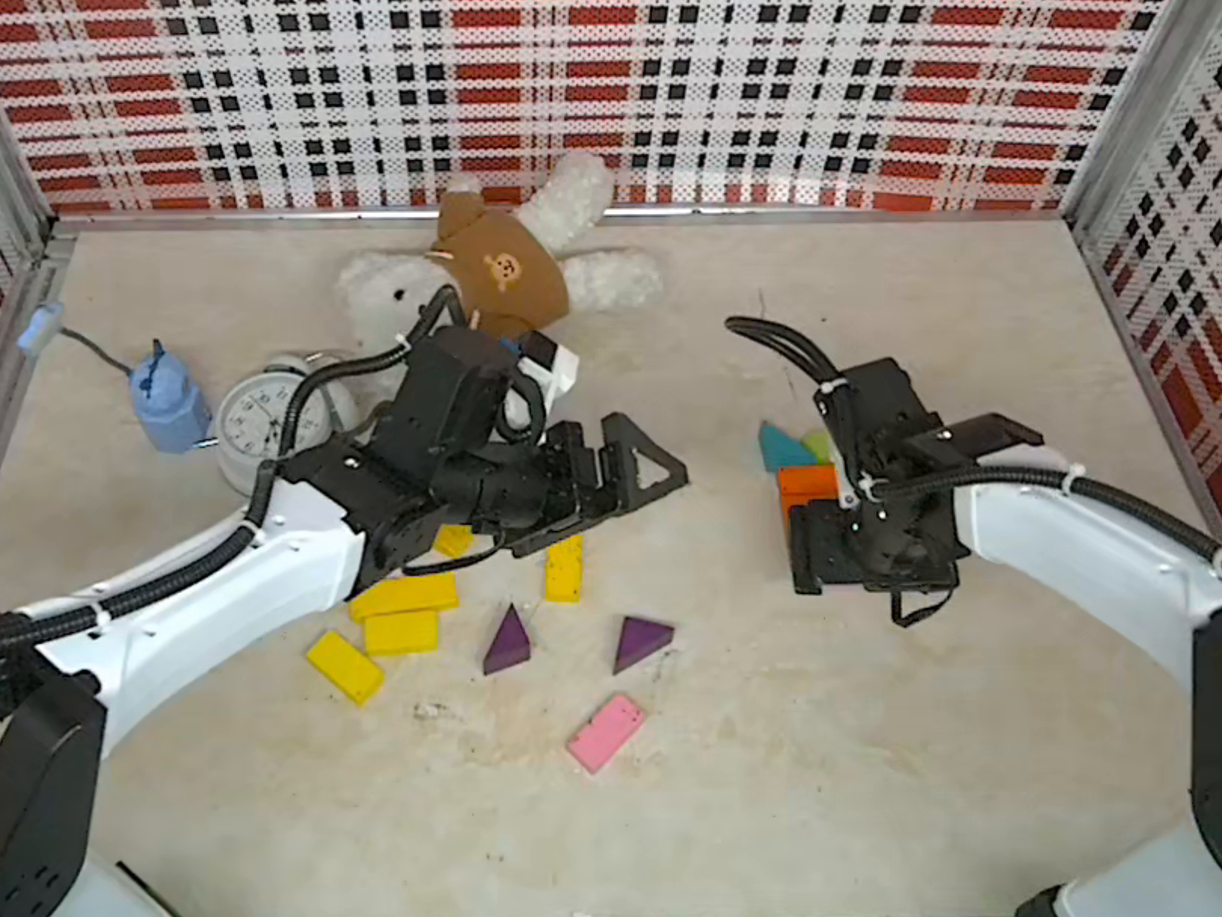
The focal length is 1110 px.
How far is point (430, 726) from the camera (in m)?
0.88
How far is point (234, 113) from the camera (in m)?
1.18
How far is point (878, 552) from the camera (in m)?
0.77
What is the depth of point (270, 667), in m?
0.91
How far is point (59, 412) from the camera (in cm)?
106.8
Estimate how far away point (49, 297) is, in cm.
119.4
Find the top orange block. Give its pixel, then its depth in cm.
(792, 480), 101.4 cm
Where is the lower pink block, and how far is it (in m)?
(616, 723), 0.872 m
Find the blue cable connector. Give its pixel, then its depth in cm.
(166, 398), 98.6 cm
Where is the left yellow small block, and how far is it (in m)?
(347, 667), 0.906 m
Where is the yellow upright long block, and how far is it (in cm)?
(566, 561), 95.8 cm
